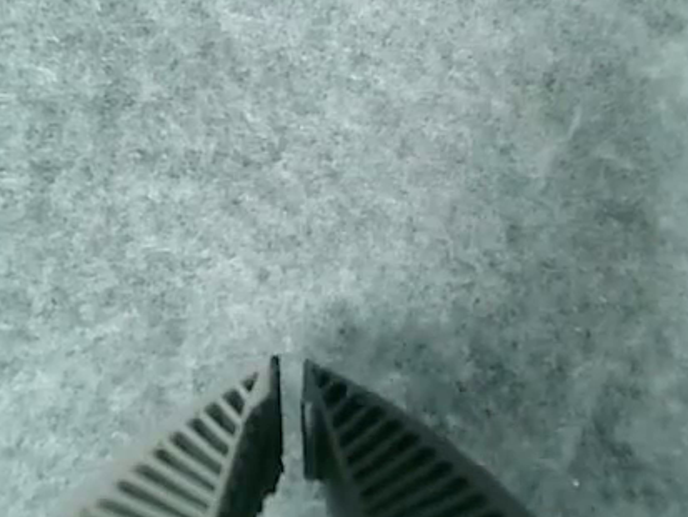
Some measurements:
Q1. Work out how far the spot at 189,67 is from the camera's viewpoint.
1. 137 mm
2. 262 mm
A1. 1

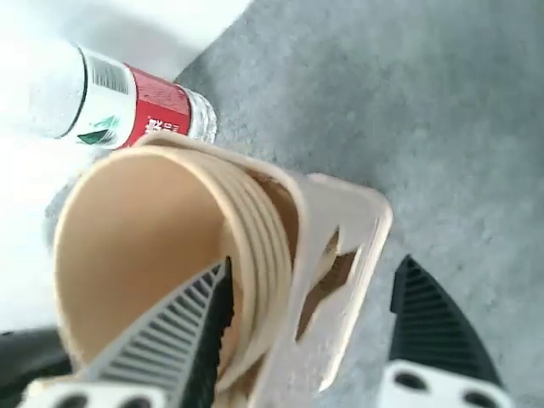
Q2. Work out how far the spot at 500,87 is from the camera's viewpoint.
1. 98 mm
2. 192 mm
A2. 2

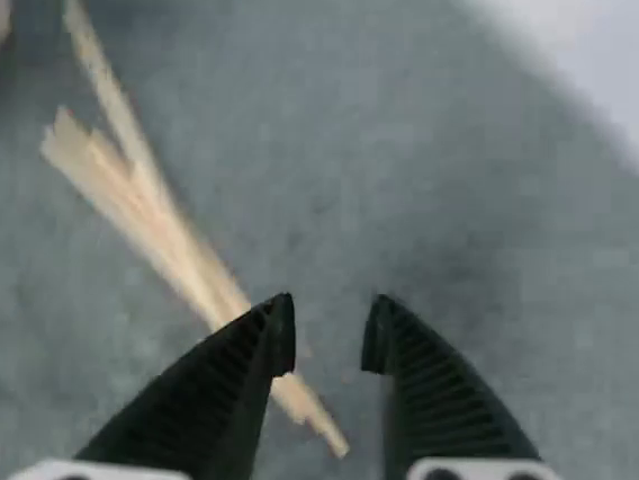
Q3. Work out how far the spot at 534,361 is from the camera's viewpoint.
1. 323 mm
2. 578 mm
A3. 1

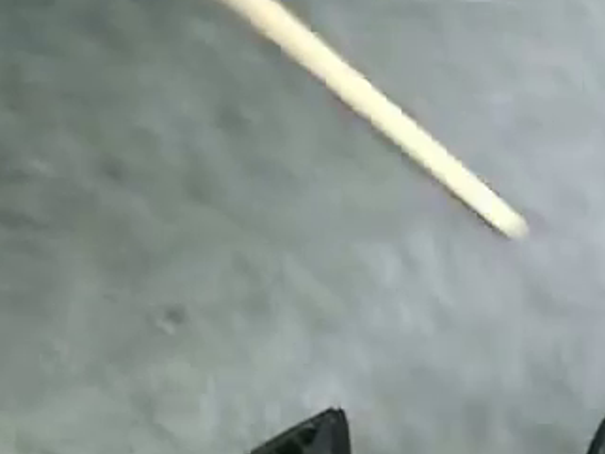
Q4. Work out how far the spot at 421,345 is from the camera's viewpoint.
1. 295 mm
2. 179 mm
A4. 2

